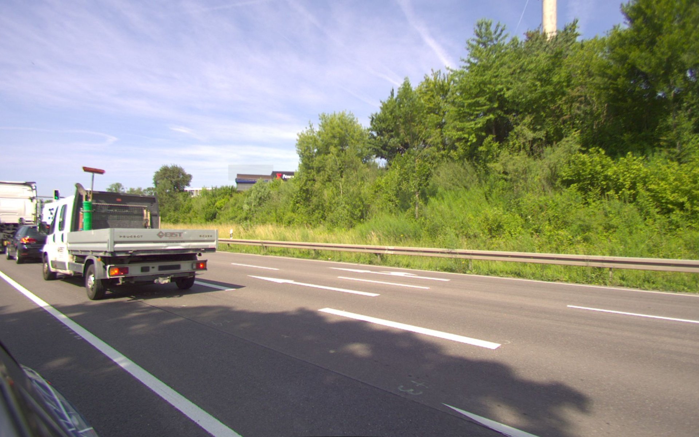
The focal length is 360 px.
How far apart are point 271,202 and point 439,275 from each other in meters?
36.8

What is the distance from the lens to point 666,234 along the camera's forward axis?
14506mm

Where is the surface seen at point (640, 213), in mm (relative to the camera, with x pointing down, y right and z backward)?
(-164, 11844, -14507)

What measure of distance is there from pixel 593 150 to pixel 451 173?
8.23m

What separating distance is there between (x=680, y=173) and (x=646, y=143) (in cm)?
574

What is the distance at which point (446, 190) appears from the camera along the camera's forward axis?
1045 inches

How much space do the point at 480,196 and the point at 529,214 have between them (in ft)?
12.2

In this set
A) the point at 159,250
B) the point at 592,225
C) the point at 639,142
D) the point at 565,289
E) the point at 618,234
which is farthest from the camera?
the point at 639,142

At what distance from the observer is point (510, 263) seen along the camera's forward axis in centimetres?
1326

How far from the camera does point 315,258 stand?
17.9 m

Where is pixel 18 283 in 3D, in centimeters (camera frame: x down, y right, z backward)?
(168, -849, -947)

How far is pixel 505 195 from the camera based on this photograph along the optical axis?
21.9 meters

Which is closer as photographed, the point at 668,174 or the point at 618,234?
the point at 618,234

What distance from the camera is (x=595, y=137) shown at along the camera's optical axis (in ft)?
74.2

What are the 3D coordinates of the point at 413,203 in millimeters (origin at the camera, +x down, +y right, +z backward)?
(-825, 4155, -21864)

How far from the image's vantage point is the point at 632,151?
18.7 metres

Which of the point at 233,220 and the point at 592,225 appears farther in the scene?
the point at 233,220

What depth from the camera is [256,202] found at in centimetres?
4966

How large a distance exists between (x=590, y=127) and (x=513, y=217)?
10.0 meters

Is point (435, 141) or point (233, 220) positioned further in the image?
point (233, 220)

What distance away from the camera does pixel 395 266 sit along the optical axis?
14.9m

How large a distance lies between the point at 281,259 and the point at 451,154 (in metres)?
19.2

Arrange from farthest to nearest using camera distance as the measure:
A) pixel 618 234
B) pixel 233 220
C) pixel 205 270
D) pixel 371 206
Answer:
pixel 233 220 → pixel 371 206 → pixel 618 234 → pixel 205 270
